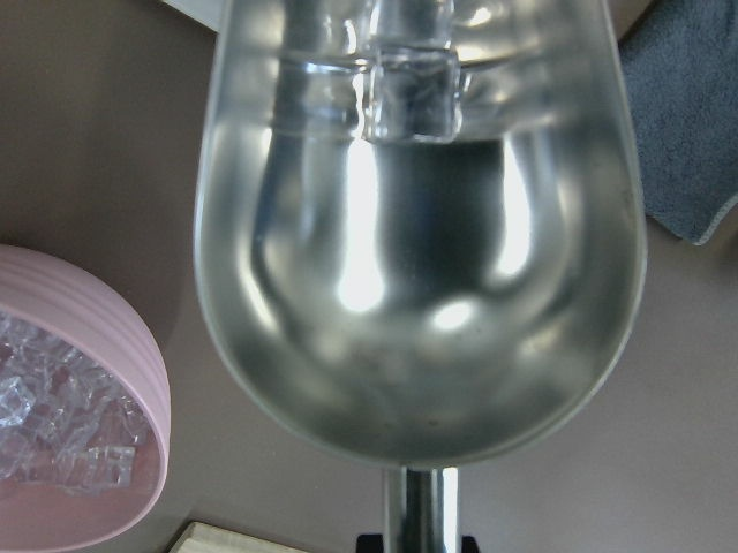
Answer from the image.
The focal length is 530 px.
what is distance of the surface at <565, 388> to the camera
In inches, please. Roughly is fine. 5 inches
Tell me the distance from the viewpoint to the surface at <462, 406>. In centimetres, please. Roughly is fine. 12 centimetres
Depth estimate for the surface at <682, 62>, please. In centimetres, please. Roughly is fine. 27 centimetres
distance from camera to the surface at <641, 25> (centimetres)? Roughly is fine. 26 centimetres
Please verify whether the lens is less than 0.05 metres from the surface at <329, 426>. no
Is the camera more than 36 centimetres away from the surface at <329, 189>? no
